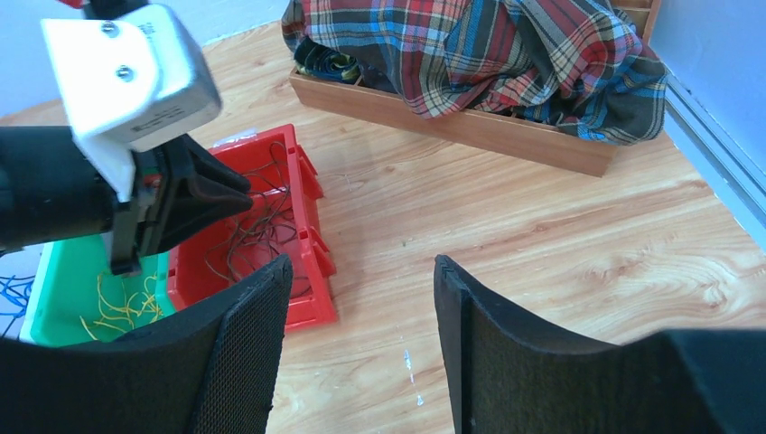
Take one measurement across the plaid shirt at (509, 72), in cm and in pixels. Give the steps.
Physical size: about 33.2 cm
Edge pixels: (305, 72), (666, 72)
Apparent size = 666 - 305 = 361 px
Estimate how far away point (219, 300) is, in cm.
9.7
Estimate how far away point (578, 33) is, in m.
0.273
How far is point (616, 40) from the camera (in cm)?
26.9
